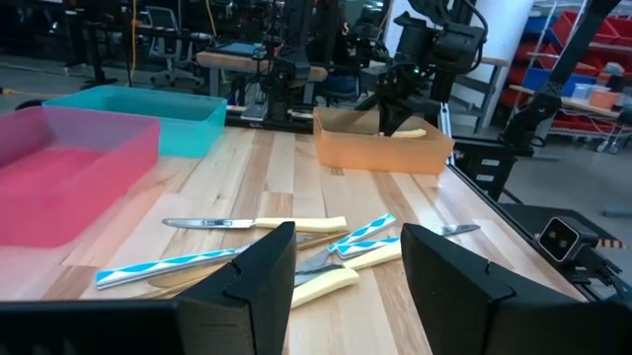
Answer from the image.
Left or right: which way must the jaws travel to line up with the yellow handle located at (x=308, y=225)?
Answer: left
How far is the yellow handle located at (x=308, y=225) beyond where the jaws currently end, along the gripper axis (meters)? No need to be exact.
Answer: 0.25 meters
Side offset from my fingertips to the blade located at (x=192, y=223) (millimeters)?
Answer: 158 millimeters to the left
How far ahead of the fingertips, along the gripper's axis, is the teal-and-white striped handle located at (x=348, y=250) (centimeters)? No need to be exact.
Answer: 20 centimeters
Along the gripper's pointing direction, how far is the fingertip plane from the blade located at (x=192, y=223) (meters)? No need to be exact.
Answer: 0.23 meters
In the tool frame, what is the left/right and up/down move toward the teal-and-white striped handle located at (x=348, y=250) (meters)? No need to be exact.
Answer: 0.02 meters to the right / 0.13 meters down
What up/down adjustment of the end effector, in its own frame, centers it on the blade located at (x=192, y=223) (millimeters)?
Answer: 117 millimeters down
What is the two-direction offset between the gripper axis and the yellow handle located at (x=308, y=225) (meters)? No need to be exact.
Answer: 0.02 meters to the left / 0.13 meters down
